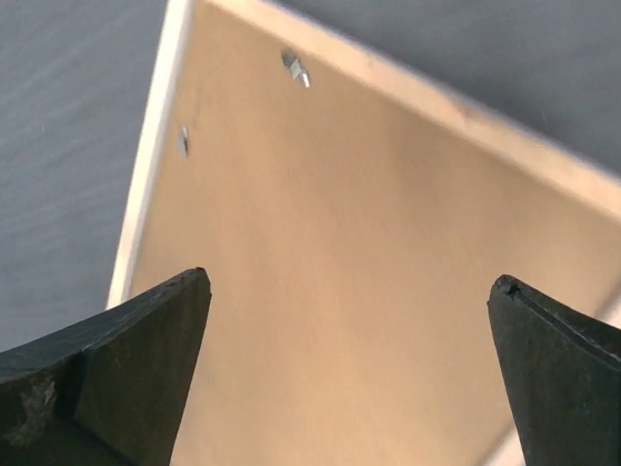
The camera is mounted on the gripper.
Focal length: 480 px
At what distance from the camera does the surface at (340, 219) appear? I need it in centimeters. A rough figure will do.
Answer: ~31 centimeters.
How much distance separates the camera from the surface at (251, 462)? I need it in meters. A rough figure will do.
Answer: ~0.42 meters.
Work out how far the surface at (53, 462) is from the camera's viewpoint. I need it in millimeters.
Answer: ~79 millimeters.
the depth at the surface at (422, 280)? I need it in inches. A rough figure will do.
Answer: ~11 inches.
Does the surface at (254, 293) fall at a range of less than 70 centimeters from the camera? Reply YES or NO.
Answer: YES.
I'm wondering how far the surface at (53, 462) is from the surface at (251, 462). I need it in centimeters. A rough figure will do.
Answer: ~37 centimeters.
